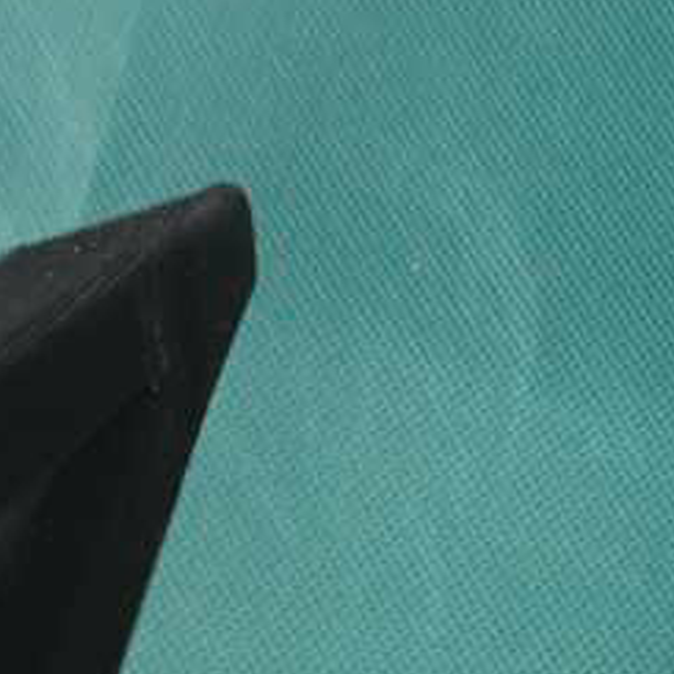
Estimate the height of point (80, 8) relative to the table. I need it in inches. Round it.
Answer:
Its height is 0 in.
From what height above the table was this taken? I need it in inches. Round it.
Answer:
The camera is at 10 in.
